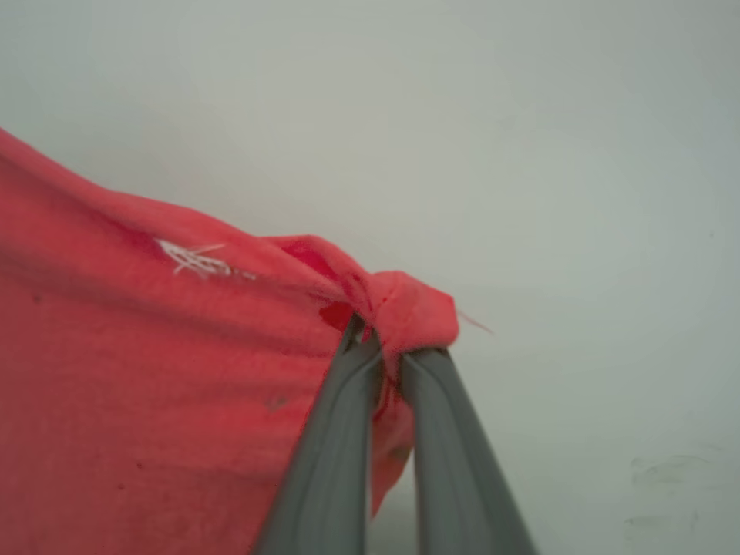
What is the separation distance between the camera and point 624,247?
0.329 metres

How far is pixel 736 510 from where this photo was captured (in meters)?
0.404

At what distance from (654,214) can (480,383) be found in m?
0.237

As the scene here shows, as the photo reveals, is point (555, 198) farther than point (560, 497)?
No

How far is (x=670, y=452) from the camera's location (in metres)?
0.396

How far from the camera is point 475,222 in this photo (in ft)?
1.160

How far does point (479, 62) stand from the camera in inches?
13.25

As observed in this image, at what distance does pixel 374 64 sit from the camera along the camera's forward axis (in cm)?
35.5

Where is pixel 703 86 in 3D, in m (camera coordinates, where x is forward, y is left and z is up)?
(0.298, -0.284, 0.163)

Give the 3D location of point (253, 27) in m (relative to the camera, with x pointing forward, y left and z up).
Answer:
(0.372, 0.115, 0.248)

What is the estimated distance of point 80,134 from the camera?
0.421 meters

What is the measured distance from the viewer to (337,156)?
0.362m

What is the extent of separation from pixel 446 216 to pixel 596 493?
1.263 feet

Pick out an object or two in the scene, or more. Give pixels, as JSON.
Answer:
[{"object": "garment", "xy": [88, 346]}]

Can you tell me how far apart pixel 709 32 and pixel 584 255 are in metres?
0.214

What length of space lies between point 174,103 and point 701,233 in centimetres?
52.0

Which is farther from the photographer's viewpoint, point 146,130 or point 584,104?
point 146,130
